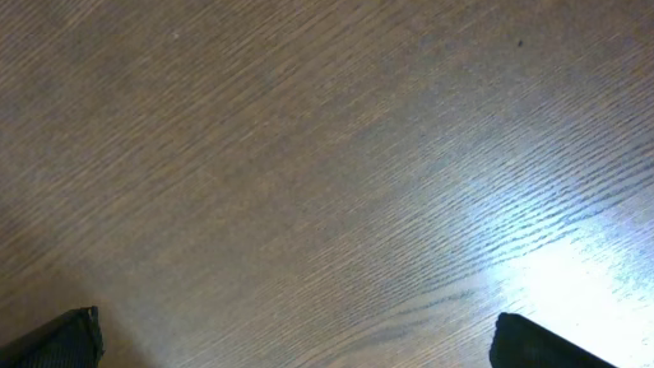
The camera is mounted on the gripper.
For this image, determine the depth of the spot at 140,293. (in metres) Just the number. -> 0.254
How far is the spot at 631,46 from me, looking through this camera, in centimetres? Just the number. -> 23.5
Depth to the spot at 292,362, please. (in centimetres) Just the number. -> 27.5
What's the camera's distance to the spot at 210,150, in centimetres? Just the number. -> 23.4
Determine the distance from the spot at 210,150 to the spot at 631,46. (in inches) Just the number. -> 9.3
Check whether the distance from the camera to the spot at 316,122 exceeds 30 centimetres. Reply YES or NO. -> NO
